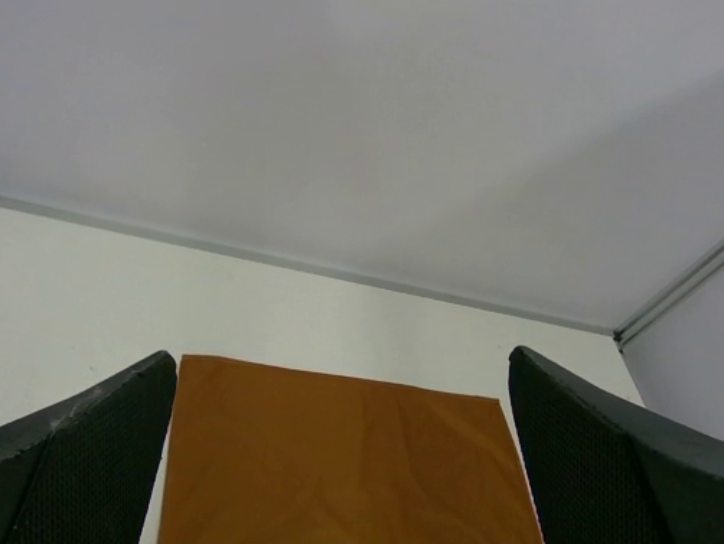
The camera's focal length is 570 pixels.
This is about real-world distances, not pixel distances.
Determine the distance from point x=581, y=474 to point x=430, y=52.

64.0 centimetres

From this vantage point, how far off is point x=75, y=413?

9.3 centimetres

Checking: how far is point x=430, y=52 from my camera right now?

67.0 centimetres

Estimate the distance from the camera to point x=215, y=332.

74.9 centimetres

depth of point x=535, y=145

79.3 centimetres

